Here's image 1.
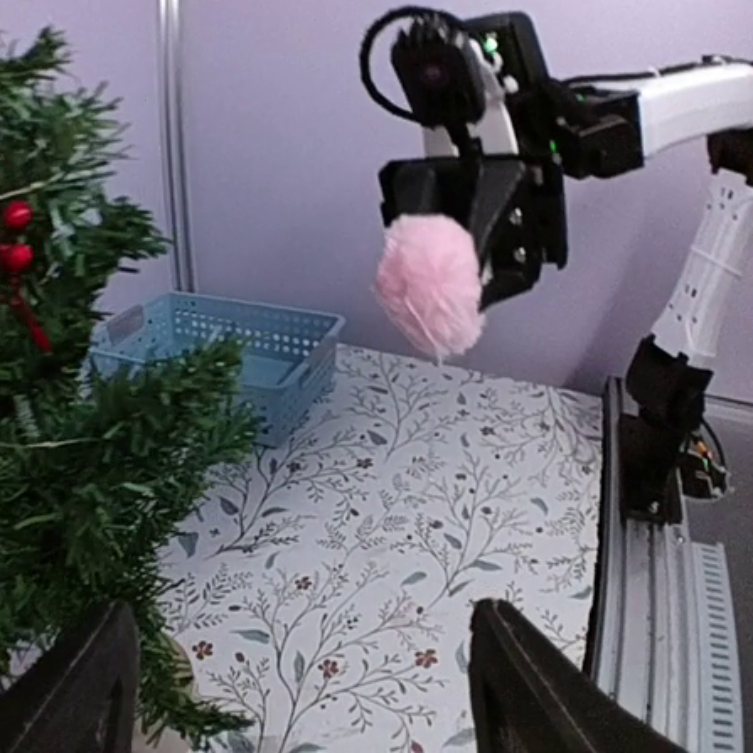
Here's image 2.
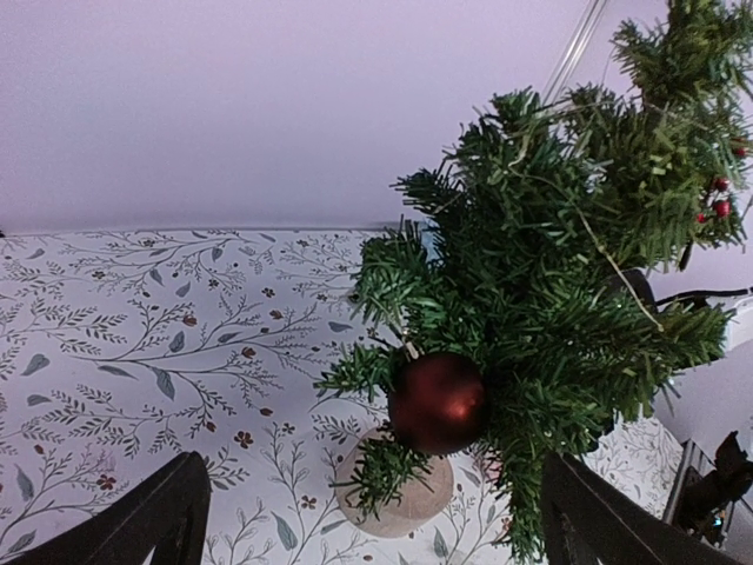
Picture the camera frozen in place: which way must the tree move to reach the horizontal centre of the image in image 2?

Left.

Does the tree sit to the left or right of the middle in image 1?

Left.

